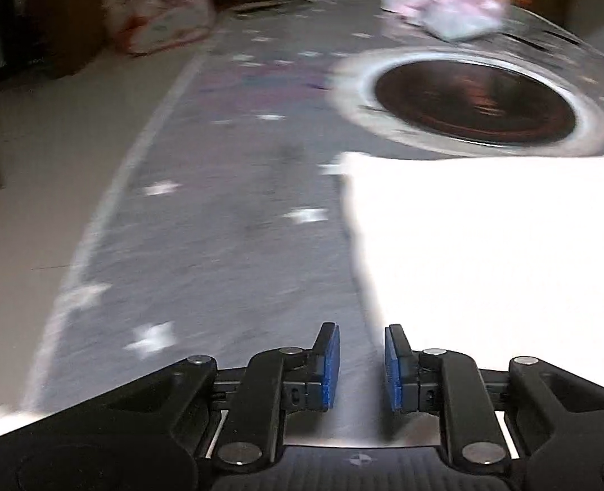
Of the table located at (225, 230) and the spot at (234, 102), the more remote from the camera is the spot at (234, 102).
The spot at (142, 48) is more remote from the camera than the spot at (125, 410) by 281.8 centimeters.
Relative to the camera, the spot at (236, 179) sits at a depth of 31.6 centimeters.
The spot at (195, 91) appears at a camera distance of 46.7 centimeters.
The distance of the spot at (236, 179) from the spot at (125, 410) is about 25.4 centimeters.
The z-distance from the camera to the spot at (500, 239) is 23.4 centimeters.
The spot at (311, 188) lies at roughly 29.8 centimeters from the camera.
